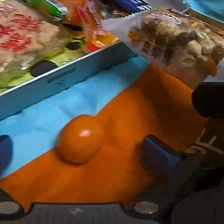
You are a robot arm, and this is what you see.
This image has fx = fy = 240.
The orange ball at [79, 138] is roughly 35 millimetres across.
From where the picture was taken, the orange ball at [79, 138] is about 144 millimetres away.
